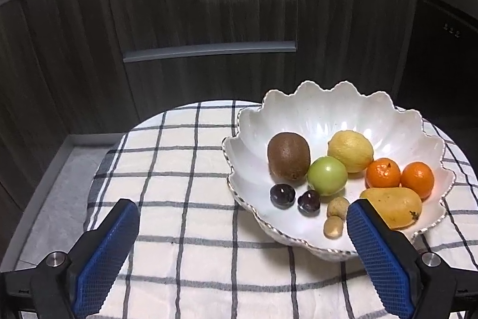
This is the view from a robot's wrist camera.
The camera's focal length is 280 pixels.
What's the actual width across the green round fruit at pixel (328, 174)?
[A] 2 inches [B] 3 inches [C] 1 inch
Answer: [A]
From the camera, how far is the white scalloped bowl at pixel (315, 112)?
[A] 17 inches [B] 10 inches [C] 7 inches [D] 27 inches
Answer: [A]
How far does the camera sit from the lemon at pixel (348, 147)?
[A] 21 inches [B] 13 inches [C] 34 inches
Answer: [B]
The lemon at pixel (348, 147) to the green round fruit at pixel (328, 174), how far?
[A] 1 inch [B] 2 inches
Answer: [B]
